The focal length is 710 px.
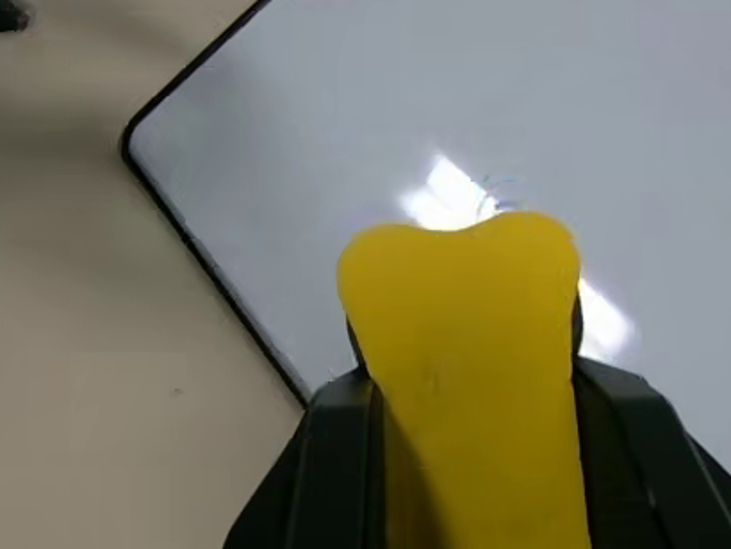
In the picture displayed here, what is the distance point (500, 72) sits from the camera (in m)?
0.217

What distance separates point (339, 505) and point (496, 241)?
0.155 feet

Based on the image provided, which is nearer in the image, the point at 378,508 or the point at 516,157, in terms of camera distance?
the point at 378,508

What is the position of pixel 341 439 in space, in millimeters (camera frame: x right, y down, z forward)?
(-3, 18, 77)

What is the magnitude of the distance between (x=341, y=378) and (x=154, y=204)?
17.6 centimetres

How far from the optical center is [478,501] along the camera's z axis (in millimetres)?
83

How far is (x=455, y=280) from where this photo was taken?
9.7 centimetres

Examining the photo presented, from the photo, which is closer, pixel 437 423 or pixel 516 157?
pixel 437 423

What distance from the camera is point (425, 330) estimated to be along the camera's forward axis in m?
0.094

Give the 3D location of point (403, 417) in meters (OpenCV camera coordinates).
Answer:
(0.005, 0.018, 0.089)

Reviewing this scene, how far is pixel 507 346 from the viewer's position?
0.301 ft

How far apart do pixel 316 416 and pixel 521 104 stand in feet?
0.505

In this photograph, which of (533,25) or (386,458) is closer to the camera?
(386,458)

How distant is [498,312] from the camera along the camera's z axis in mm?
94

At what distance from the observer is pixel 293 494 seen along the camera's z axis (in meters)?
0.071

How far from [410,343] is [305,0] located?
195 mm

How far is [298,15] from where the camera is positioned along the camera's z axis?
0.836 ft
